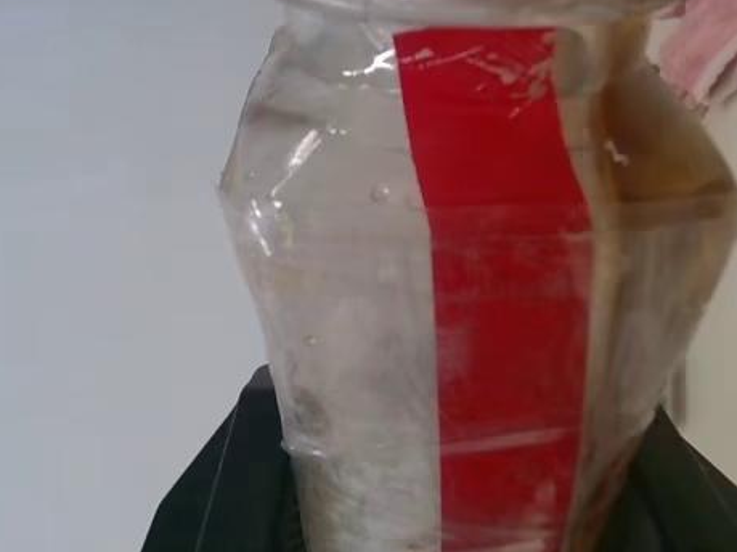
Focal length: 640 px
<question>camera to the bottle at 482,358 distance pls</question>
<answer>5.8 cm.</answer>
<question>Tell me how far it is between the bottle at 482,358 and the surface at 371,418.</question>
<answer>1.2 cm.</answer>
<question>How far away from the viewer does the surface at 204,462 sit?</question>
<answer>6.8 cm.</answer>
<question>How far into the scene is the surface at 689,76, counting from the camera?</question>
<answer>43.8 cm.</answer>
